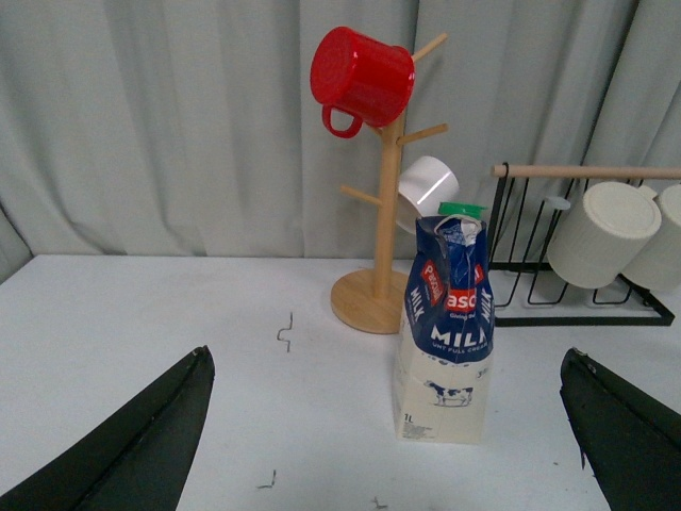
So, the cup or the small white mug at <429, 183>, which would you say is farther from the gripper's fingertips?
small white mug
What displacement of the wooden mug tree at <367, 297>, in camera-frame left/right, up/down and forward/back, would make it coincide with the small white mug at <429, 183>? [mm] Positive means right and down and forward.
[66, -132, -54]
